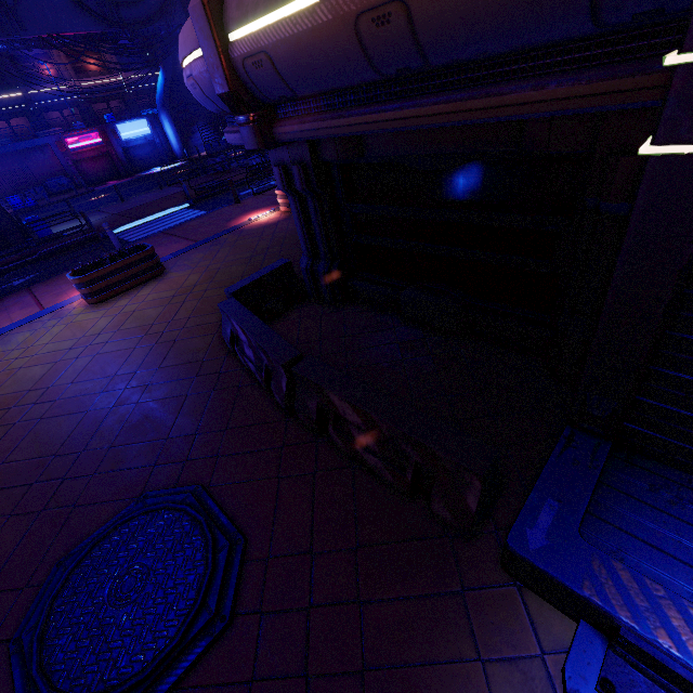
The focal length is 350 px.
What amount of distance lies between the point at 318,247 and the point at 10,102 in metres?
48.4

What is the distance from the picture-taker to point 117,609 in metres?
3.21

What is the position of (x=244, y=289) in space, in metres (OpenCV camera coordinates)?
(-1.94, -1.08, 6.55)

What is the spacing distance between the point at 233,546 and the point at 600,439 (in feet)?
12.3

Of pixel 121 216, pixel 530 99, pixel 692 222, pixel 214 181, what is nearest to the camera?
pixel 692 222

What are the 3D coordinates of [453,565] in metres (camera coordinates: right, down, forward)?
(0.95, 1.95, 3.08)

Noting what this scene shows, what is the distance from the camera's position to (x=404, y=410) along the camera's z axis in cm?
344

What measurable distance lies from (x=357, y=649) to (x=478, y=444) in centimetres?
189

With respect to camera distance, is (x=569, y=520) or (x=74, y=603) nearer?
(x=569, y=520)

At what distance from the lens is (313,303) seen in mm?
7320

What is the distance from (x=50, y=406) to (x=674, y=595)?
8372mm

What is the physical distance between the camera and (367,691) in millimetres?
2553

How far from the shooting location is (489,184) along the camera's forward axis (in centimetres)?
432

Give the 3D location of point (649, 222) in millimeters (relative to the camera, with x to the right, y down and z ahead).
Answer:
(1926, -789, 2205)

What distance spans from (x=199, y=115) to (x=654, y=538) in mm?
51220

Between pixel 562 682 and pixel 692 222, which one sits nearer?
pixel 692 222

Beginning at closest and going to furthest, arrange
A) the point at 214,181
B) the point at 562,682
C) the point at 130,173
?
the point at 562,682, the point at 214,181, the point at 130,173

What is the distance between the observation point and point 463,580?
2.98m

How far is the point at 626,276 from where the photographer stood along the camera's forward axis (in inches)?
96.5

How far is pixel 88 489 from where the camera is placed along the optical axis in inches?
177

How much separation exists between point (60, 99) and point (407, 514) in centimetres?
5368

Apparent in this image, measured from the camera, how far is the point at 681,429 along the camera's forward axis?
296 cm

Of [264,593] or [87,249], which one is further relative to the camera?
[87,249]
